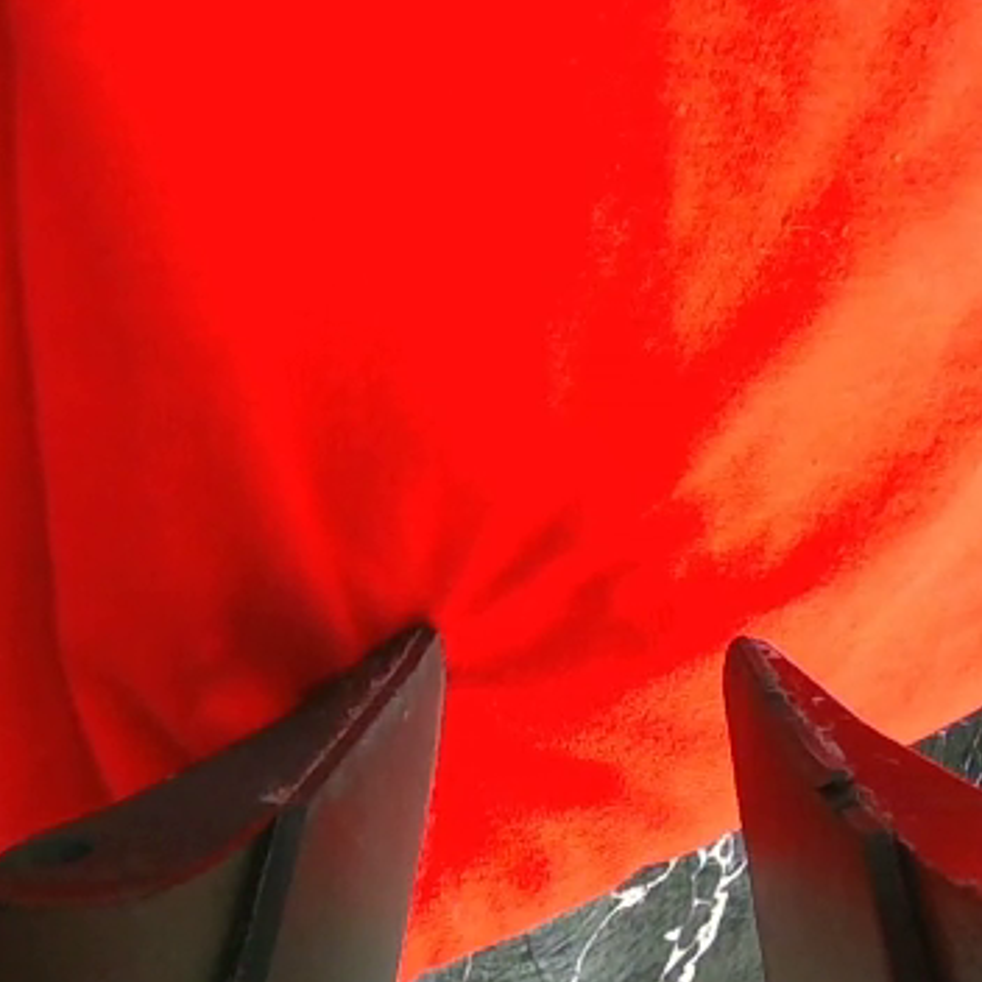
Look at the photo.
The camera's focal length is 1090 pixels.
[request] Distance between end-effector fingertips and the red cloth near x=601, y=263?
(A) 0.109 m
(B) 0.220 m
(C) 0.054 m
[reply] C
